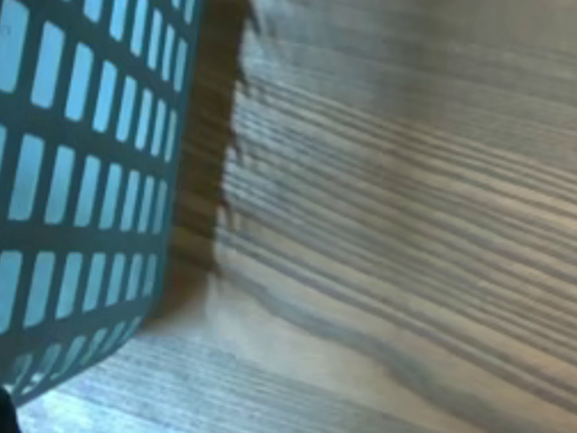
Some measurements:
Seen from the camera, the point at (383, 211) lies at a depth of 407 millimeters.
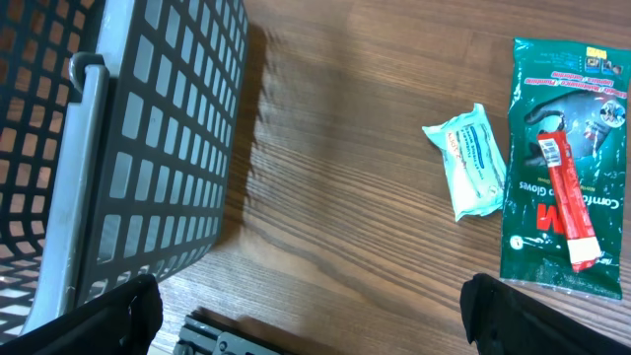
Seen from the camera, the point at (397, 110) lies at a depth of 414 millimeters.
